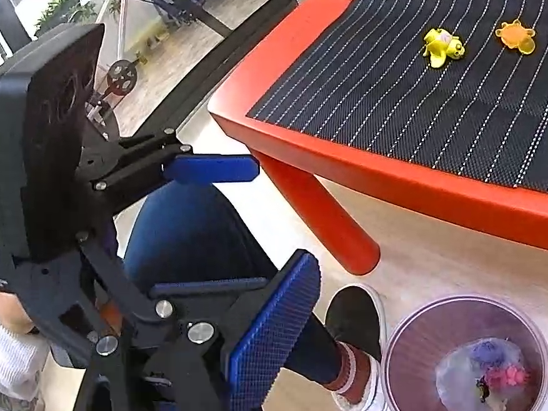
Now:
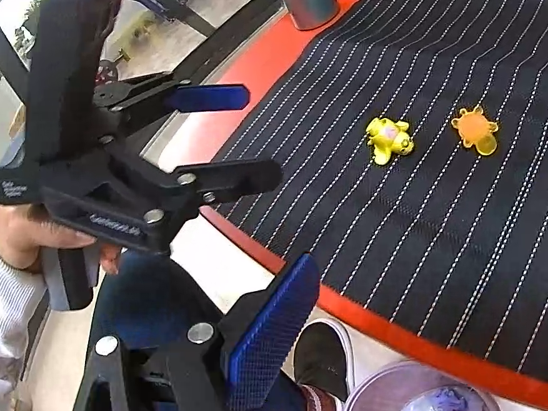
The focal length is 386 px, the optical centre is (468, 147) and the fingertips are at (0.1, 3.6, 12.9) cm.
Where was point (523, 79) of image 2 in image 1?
out of view
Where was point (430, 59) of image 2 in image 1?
out of view
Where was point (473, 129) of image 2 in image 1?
[515, 35]
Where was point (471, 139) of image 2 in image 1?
[514, 42]
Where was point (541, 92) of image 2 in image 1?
out of view
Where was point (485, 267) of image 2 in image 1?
[537, 127]
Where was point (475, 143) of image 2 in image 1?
[517, 45]
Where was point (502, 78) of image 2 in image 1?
[532, 3]
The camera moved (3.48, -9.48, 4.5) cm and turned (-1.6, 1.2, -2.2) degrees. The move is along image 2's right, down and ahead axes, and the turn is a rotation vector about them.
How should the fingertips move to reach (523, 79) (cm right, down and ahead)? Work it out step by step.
In image 1: out of view, so can't triangulate
Estimated depth ≈ 31.7 cm
Right of the camera = (x - centre x) * depth / focal length = (523 - 468) * 31.7 / 386 = 4.5 cm
Down from the camera = (y - centre y) * depth / focal length = (79 - 147) * 31.7 / 386 = -5.6 cm
Offset = (right, down, depth) - fingertips = (4.5, -5.6, 31.7) - (0.1, 3.6, 12.9) = (4.4, -9.2, 18.8) cm
Between the fingers? no
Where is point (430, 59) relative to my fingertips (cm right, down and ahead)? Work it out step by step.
In image 1: out of view, so can't triangulate
Estimated depth ≈ 35.2 cm
Right of the camera ≈ -3.6 cm
Down from the camera ≈ -8.2 cm
Offset = (right, down, depth) - fingertips = (-3.6, -8.2, 35.2) - (0.1, 3.6, 12.9) = (-3.7, -11.8, 22.3) cm
Between the fingers? no
